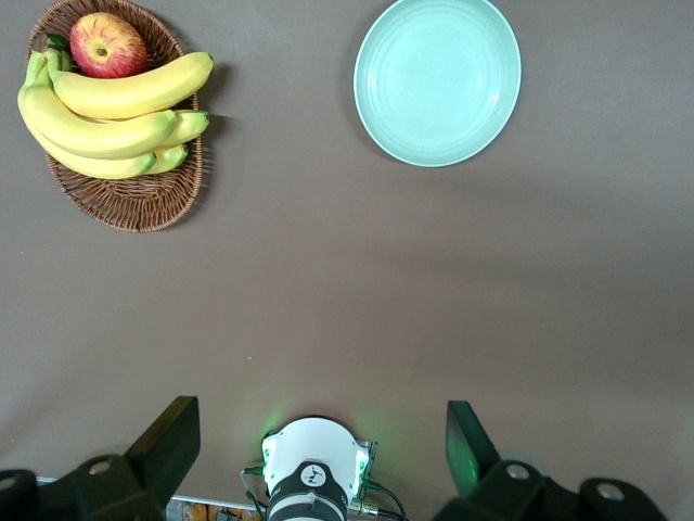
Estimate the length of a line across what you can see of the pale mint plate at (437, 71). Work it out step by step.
Physical span ≈ 19.9 cm
Opposite edges: (354, 83), (519, 83)
Span in the image = 519 - 354 = 165 px
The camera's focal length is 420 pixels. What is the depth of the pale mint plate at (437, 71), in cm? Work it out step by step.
Depth = focal length · physical span / span in the image = 420 · 19.9 / 165 = 50.7 cm
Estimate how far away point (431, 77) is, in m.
0.516
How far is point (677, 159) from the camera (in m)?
0.549
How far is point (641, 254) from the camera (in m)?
0.599
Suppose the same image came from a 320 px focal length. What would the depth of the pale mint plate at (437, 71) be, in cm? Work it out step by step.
Depth = focal length · physical span / span in the image = 320 · 19.9 / 165 = 38.6 cm
